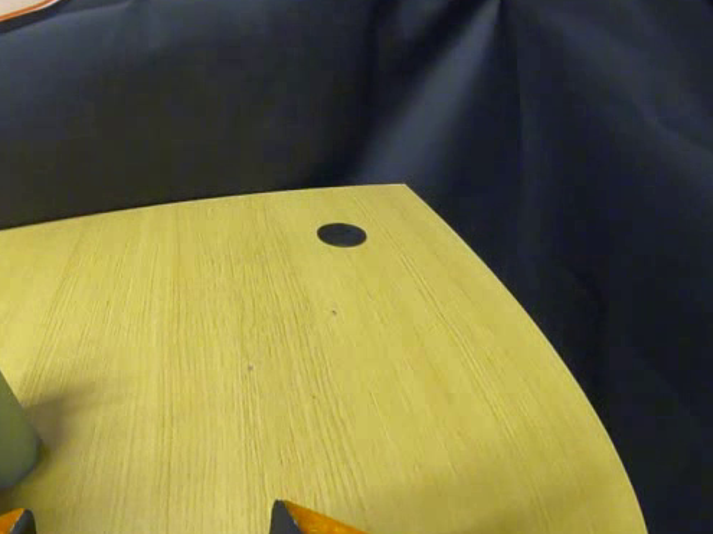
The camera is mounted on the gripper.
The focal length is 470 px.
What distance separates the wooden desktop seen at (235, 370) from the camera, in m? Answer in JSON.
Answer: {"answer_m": 0.337}
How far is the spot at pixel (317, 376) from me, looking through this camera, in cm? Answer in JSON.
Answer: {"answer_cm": 34.3}
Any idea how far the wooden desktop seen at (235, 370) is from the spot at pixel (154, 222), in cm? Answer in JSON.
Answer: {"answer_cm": 31.6}
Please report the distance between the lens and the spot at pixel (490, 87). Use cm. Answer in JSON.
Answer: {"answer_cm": 67.0}
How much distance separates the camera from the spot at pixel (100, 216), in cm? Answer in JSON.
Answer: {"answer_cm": 56.5}
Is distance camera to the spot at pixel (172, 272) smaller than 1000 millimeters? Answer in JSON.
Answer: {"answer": true}
